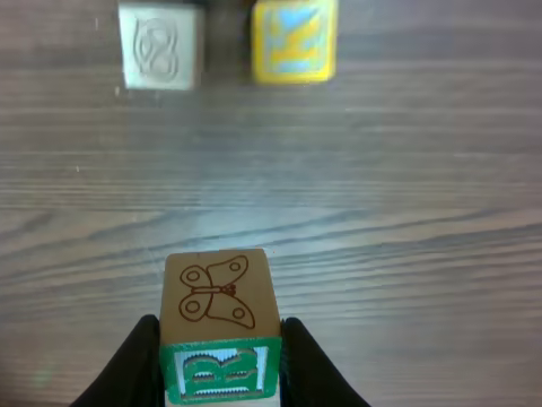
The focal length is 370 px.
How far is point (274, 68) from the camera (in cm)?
14.6
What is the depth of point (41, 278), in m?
0.246
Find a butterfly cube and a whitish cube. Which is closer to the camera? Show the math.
Butterfly cube: at (218, 291), depth ≈ 9.7 cm
Whitish cube: at (162, 48), depth ≈ 14.5 cm
Comparison: 9.7 < 14.5
Answer: butterfly cube
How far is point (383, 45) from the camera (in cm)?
16.7
